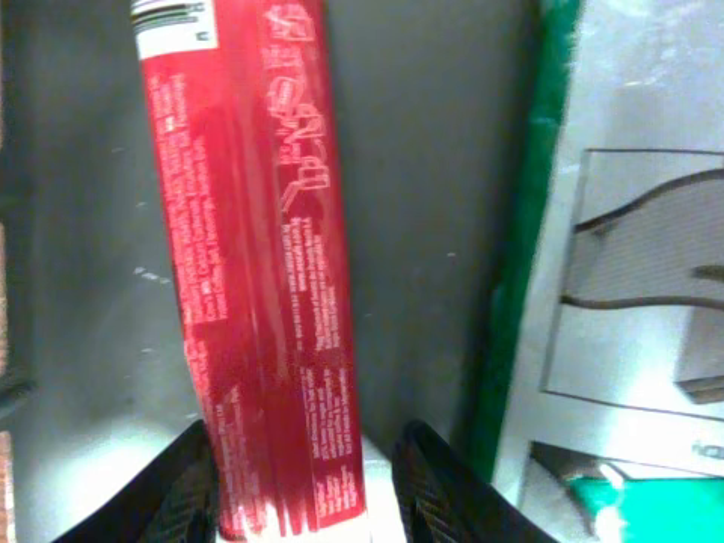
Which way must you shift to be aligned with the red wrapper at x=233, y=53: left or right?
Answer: left
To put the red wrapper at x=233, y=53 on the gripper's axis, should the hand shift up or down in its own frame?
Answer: up
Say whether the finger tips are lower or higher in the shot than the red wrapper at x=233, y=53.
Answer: lower
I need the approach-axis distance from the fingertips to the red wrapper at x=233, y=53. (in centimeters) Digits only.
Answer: 1.5
